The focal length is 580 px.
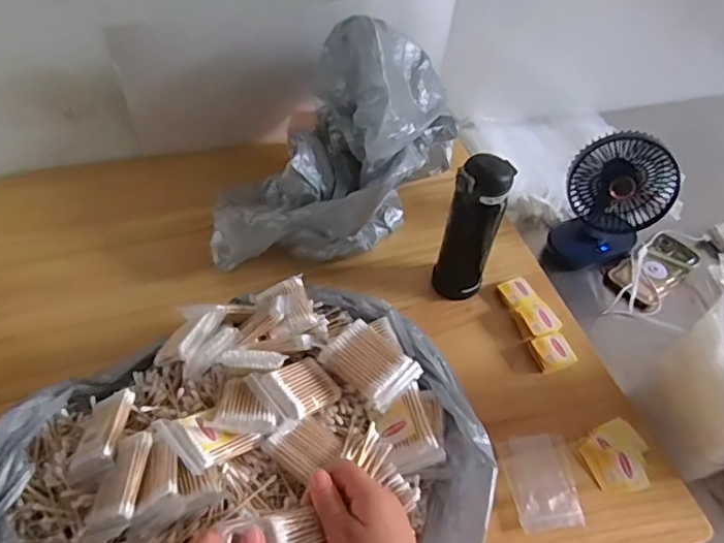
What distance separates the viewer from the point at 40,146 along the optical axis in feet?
2.967

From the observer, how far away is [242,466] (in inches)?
21.30

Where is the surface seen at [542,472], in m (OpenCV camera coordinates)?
(0.200, 0.223, 0.642)

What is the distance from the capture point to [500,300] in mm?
801

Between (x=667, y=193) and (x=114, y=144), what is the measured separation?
875 mm

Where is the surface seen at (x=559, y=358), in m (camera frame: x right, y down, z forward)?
(0.251, 0.111, 0.736)

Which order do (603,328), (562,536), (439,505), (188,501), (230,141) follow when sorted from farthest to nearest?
(230,141) > (603,328) > (562,536) > (439,505) > (188,501)

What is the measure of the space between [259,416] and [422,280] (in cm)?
36.5

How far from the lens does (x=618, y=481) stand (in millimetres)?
644

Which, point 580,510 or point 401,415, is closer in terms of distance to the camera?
point 401,415

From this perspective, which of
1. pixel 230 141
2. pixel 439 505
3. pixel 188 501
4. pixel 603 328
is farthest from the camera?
pixel 230 141

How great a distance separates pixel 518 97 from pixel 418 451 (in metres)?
0.919

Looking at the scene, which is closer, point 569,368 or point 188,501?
point 188,501

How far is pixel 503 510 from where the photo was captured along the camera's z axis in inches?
24.07

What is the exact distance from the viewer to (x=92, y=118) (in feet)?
2.998

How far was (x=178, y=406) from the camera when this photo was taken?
0.573 m

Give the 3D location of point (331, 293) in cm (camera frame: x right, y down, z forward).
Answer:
(-3.6, 2.6, 67.5)

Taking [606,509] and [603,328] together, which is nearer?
[606,509]

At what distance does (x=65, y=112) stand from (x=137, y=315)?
0.370 m

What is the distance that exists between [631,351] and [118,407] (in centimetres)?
70.2

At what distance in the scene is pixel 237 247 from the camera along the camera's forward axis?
73.9 centimetres

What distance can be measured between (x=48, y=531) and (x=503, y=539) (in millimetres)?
432

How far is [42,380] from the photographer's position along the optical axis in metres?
0.693
